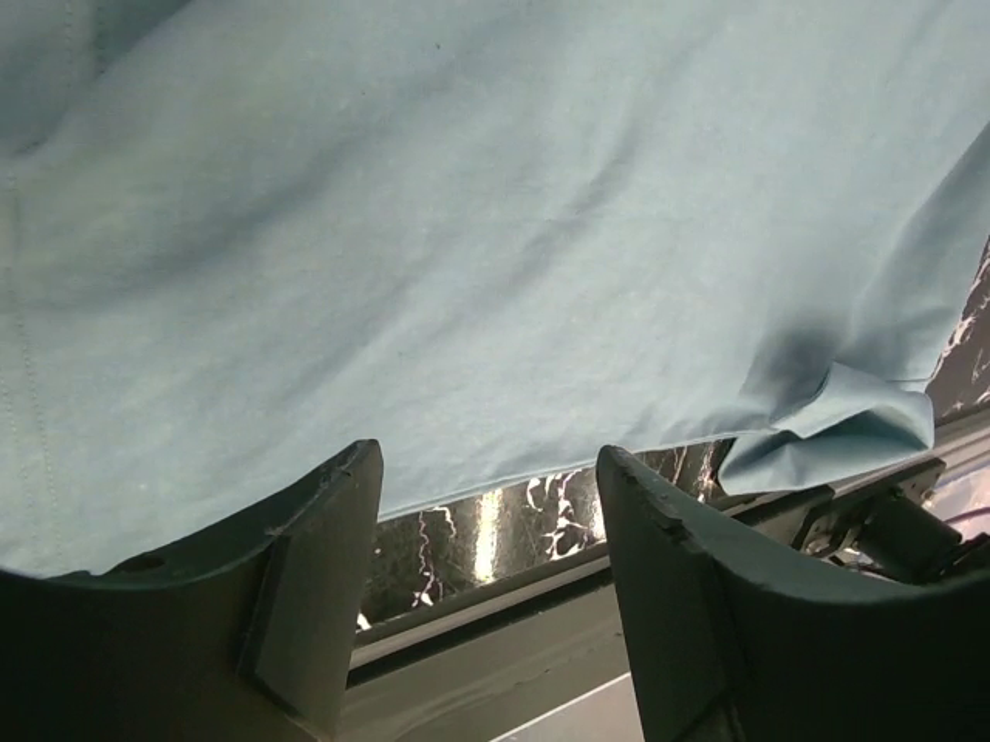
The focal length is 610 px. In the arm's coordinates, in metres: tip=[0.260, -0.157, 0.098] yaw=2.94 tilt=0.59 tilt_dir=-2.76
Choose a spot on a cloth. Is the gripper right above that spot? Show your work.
Cloth: at (497, 240)
Going straight down, the gripper lands at: (373, 317)
Error right in the picture ≈ 0.049 m
Error up in the picture ≈ 0.020 m
Picture right, in the arm's axes = (cos(yaw), sin(yaw)) = (cos(2.94), sin(2.94)) = (-0.980, 0.200)
Picture up, in the arm's axes = (-sin(yaw), cos(yaw)) = (-0.200, -0.980)
Move = error right · picture right + error up · picture up = 0.049 · (-0.980, 0.200) + 0.020 · (-0.200, -0.980) = (-0.052, -0.010) m
New position = tip + move = (0.260, -0.157) + (-0.052, -0.010) = (0.208, -0.167) m
Length of the move = √((-0.052)² + (-0.010)²) = 0.053 m
Lined up (within 0.02 m)? 0.053 ≥ 0.02, so no
